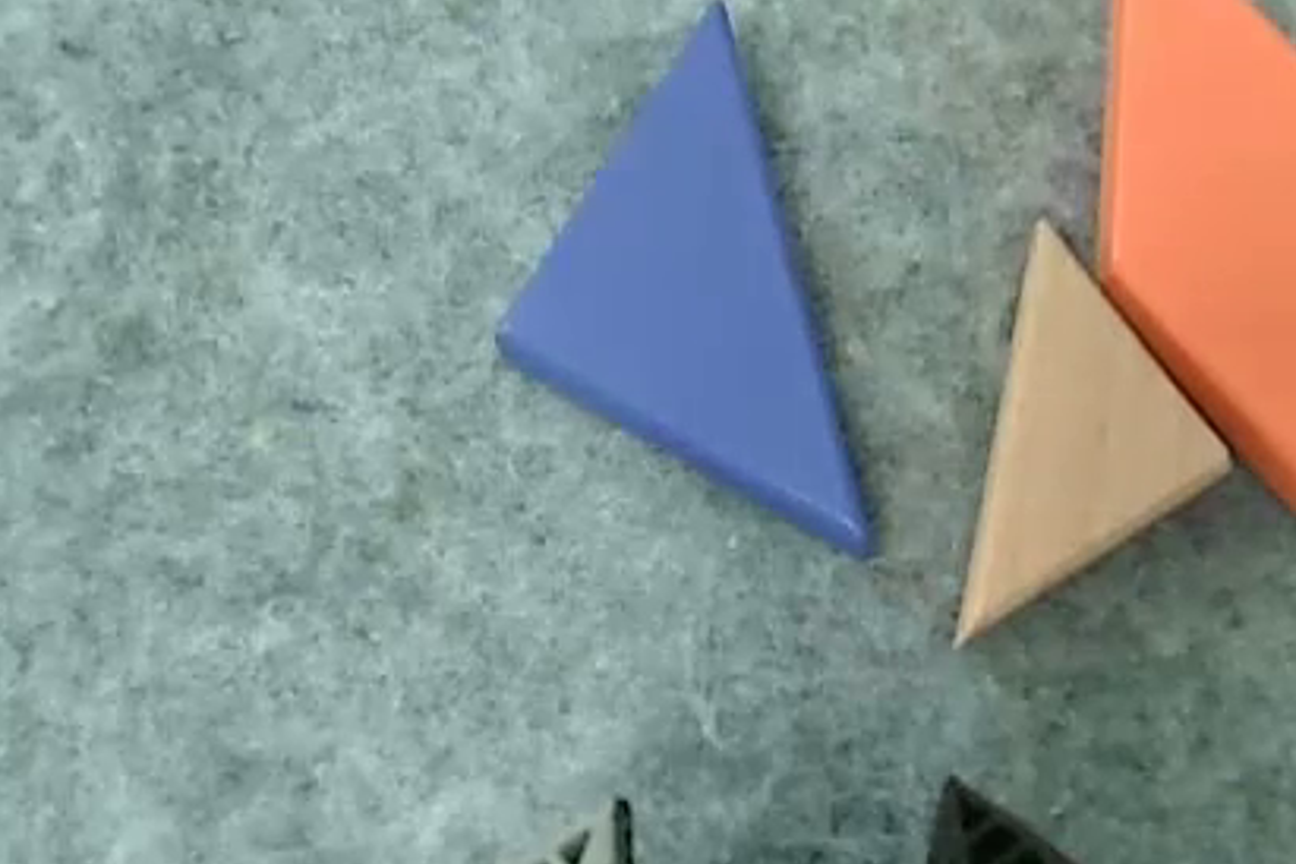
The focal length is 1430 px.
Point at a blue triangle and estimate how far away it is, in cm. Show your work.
Pixel: (688, 285)
Opposite edges: (510, 363), (807, 275)
Span in pixels = √((807 - 510)² + (363 - 275)²) = 310 px
True span ≈ 3.5 cm
Depth = focal length × true span / span in pixels = 1430 × 3.5 / 310 = 16.1 cm
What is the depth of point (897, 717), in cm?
15.7
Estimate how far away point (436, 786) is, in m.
0.156
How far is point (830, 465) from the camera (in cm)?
15.6
